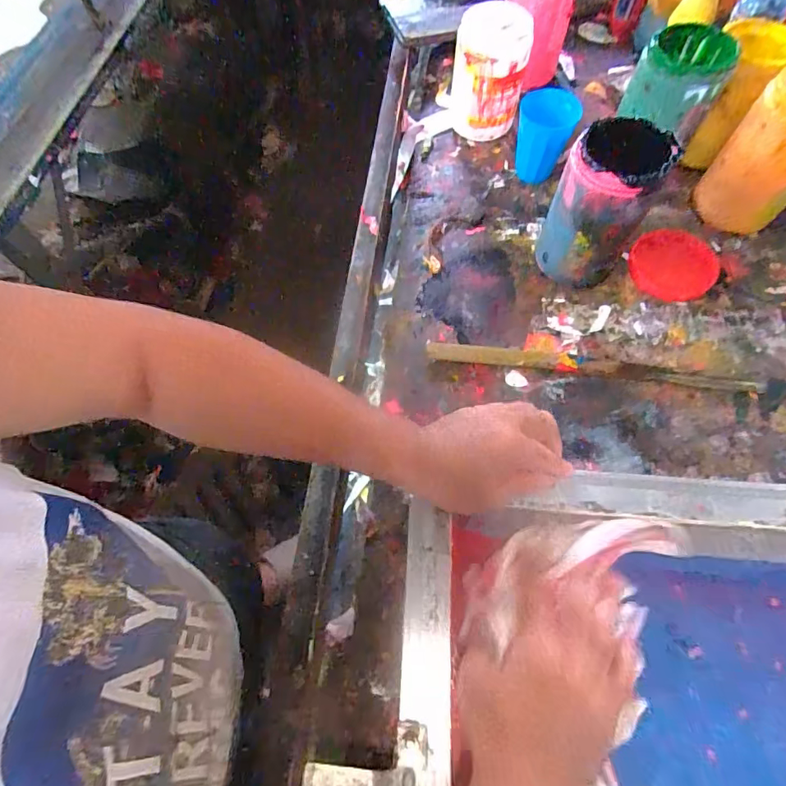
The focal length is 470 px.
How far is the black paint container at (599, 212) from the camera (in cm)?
50.3
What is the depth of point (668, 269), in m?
0.553
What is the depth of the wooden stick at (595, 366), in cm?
51.3
